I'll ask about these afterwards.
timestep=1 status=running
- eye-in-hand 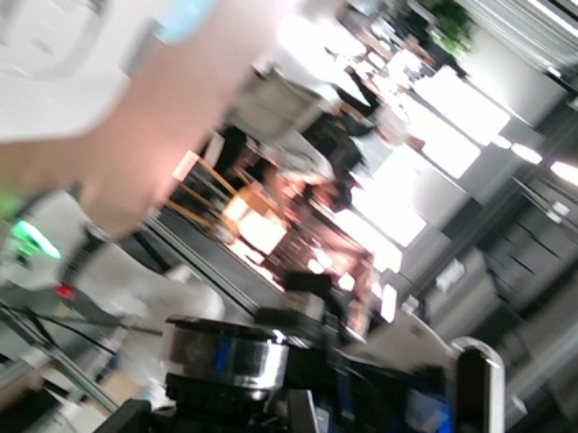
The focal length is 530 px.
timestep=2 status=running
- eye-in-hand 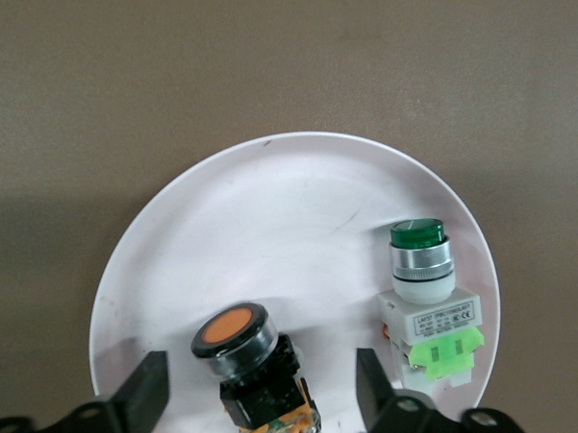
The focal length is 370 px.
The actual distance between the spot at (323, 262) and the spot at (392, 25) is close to 4.5 inches.
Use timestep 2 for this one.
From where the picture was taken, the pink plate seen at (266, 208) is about 6.6 inches away.
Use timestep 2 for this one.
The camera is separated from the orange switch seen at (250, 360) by 5.8 inches.
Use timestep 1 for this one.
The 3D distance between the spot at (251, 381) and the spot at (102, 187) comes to 44.3 inches.
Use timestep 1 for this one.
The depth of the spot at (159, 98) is 44.4 inches.
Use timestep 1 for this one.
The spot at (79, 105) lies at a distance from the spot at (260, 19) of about 35.7 inches.
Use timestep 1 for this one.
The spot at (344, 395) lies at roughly 13.4 inches from the camera.
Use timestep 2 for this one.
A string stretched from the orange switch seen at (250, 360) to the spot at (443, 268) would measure 3.6 inches.
